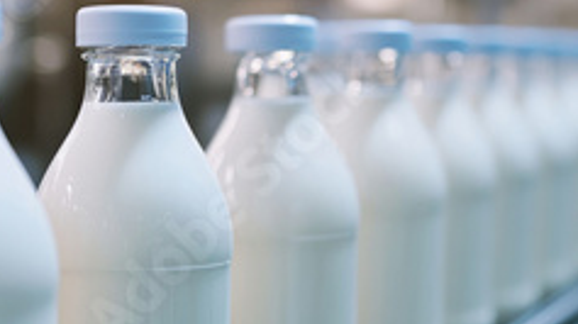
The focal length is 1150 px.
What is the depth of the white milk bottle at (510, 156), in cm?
125.5
